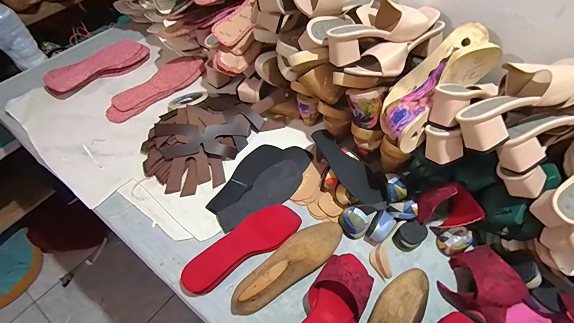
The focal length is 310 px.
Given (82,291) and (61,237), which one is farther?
(61,237)

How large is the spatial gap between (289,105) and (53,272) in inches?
50.92

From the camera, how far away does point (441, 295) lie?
1.811 ft

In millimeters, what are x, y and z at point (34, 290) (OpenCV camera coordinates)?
(-1044, 533, 1304)

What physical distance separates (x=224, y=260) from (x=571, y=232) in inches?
22.51

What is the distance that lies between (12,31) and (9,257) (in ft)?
3.224

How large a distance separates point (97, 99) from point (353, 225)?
0.733 m

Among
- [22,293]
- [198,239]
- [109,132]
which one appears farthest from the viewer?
[22,293]

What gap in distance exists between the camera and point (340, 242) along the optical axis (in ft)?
2.027

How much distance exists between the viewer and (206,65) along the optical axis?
841mm

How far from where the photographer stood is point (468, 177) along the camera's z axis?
1.833ft

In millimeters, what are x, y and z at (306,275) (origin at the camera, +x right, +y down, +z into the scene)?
(39, 216, 578)

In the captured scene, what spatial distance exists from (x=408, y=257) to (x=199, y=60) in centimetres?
75.0

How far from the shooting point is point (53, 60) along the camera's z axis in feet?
3.053

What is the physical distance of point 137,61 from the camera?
900 millimetres

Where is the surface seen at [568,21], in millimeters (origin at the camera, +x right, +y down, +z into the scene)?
(478, -236, 501)

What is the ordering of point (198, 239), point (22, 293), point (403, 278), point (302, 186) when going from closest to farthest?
point (403, 278) < point (198, 239) < point (302, 186) < point (22, 293)

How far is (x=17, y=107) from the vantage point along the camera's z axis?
79.5cm

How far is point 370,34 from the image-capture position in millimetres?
559

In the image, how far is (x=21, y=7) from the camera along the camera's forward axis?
3.238 ft

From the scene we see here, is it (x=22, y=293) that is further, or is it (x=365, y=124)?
(x=22, y=293)

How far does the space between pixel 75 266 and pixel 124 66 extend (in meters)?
0.966

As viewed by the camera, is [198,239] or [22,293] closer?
[198,239]
